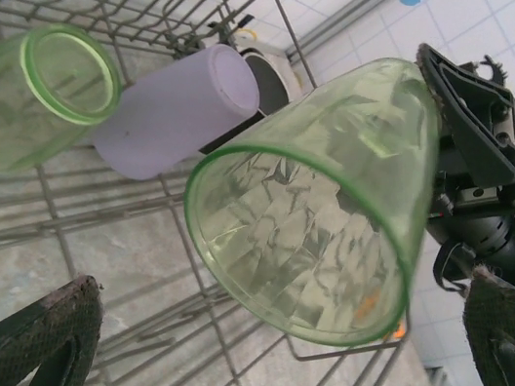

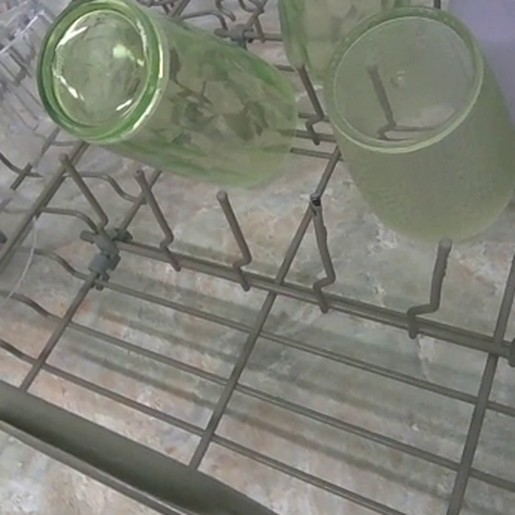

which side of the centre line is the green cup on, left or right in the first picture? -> right
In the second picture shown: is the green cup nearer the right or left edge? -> left
